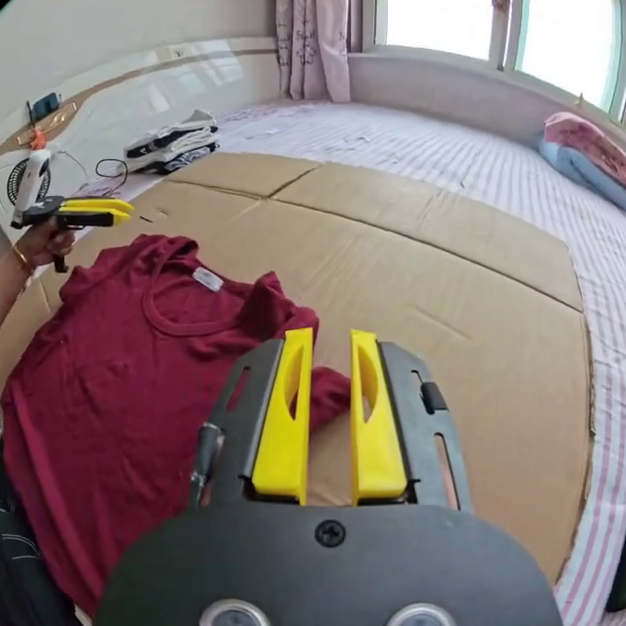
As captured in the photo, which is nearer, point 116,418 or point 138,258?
point 116,418

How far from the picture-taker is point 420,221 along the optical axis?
432mm

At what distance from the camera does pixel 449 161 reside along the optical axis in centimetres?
72.0

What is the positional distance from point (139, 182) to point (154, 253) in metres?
0.66

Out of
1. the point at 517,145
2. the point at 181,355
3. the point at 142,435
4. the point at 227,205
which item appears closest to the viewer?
the point at 142,435

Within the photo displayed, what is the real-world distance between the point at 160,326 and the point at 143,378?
0.07 m

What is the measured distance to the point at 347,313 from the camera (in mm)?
310

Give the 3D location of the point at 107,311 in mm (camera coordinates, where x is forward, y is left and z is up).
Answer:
(343, 337, 9)

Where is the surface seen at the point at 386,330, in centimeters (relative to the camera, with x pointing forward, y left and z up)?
(28.9, -8.6, -2.0)

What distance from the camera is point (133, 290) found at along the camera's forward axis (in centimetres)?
36.6

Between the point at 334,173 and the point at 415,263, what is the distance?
1.242 feet

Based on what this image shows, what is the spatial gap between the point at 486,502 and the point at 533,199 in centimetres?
84.0

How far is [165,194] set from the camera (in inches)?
24.94

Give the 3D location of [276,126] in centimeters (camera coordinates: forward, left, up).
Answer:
(107.2, 19.0, 91.3)

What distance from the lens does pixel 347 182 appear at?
555mm

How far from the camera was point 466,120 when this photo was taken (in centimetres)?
123.8

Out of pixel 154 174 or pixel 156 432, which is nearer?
pixel 156 432

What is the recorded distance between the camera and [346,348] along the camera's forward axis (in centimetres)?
27.9

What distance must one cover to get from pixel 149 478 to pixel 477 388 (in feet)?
1.17

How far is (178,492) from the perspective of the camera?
7.33 inches

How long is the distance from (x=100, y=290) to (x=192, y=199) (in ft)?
1.07

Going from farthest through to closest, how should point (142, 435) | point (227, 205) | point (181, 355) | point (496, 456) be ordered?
point (227, 205)
point (181, 355)
point (142, 435)
point (496, 456)
